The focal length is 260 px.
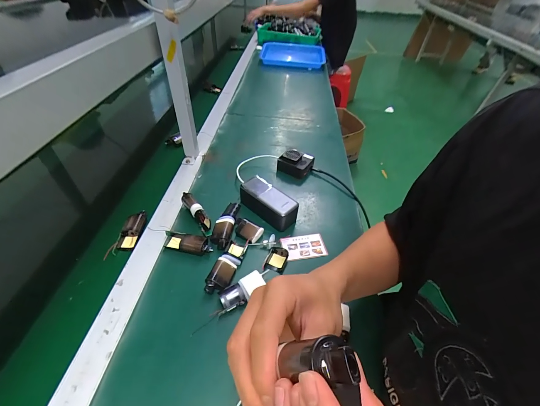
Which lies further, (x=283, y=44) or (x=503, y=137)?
(x=283, y=44)

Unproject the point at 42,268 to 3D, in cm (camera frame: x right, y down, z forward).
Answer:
(-72.9, 20.8, 81.9)

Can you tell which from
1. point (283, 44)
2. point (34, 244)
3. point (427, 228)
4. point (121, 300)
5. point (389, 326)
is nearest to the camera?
point (427, 228)

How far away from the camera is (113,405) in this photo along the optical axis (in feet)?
1.04

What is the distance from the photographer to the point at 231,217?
1.683ft

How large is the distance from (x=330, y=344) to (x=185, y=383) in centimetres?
30.8

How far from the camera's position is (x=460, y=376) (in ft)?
0.71

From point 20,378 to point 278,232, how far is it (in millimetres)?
585

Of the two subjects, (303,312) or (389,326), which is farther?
(389,326)

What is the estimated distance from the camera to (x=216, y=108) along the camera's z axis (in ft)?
3.50

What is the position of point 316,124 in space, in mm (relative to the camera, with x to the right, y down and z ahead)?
(153, -261, 848)

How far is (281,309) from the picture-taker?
17.8 centimetres

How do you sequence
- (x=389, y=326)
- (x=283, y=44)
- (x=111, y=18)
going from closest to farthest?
(x=389, y=326) → (x=111, y=18) → (x=283, y=44)

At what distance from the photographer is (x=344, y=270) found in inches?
10.82

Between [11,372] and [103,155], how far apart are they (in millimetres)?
1240

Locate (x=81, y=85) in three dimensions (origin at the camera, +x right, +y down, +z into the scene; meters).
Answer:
(-0.487, -0.302, 0.660)

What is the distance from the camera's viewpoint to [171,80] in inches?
21.80

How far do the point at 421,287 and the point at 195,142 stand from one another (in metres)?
0.59

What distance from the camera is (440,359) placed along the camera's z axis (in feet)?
0.77

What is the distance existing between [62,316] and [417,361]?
69.6cm

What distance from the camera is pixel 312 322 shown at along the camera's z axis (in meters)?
0.19

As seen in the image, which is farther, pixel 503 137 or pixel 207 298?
pixel 207 298

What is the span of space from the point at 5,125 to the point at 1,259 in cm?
54.0
